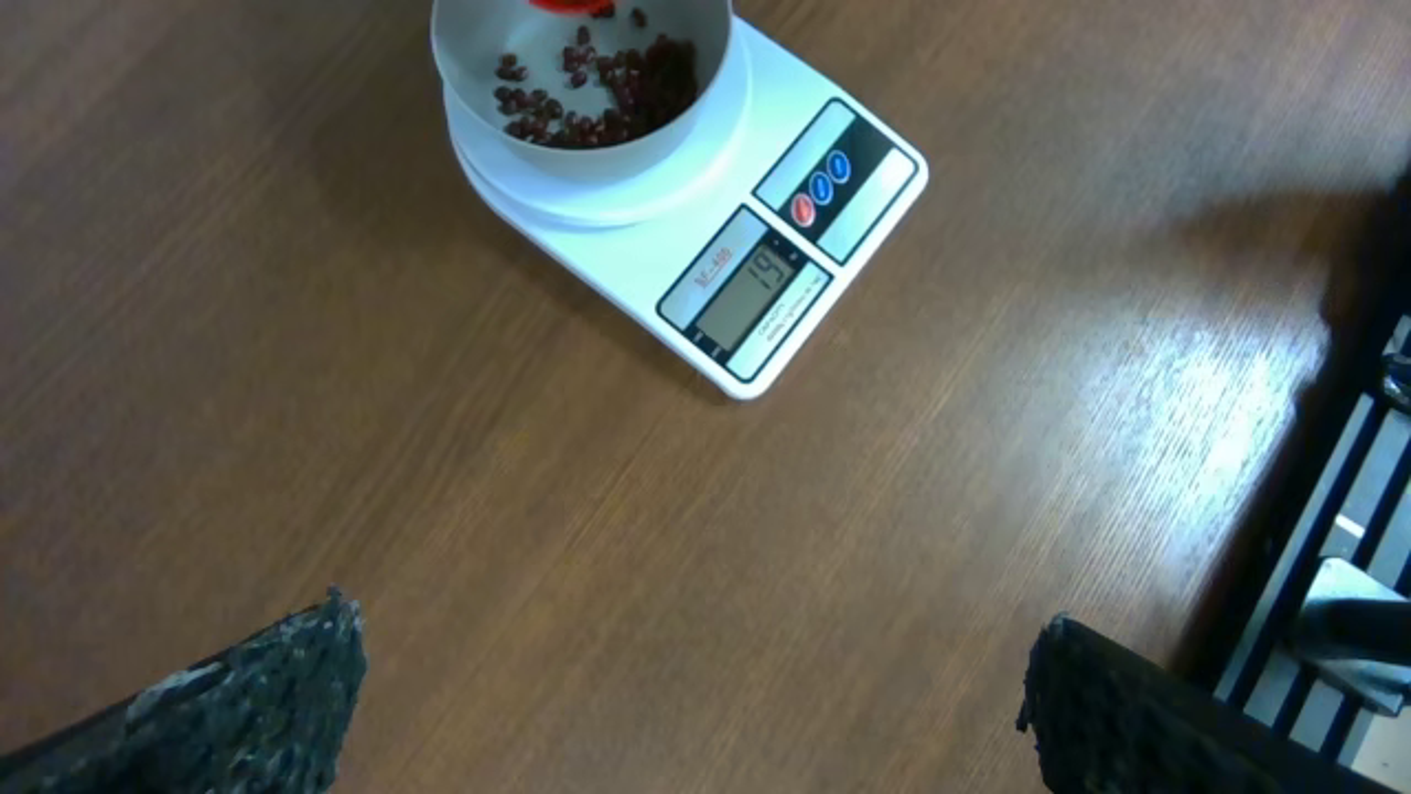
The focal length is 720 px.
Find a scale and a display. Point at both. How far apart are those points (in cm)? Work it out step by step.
Scale: at (722, 243), depth ≈ 33.3 cm
Display: at (741, 301), depth ≈ 33.1 cm
Difference in the image plane ≈ 2.8 cm
Depth difference = 33.3 - 33.1 = 0.2 cm
Straight-line distance = √(difference in the image plane² + depth difference²) = √(2.8² + 0.2²) = 2.8 cm
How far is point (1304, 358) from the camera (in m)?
0.350
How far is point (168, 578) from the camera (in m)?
0.317
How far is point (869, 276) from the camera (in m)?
0.354
